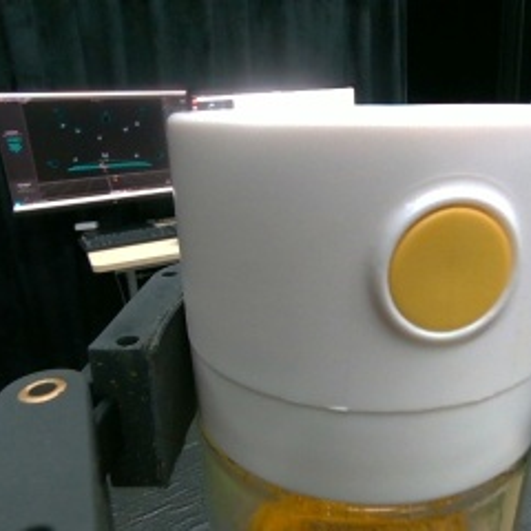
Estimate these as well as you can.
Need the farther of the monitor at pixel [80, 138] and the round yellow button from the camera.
monitor
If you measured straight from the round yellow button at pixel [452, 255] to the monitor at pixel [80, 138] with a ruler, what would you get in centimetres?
158
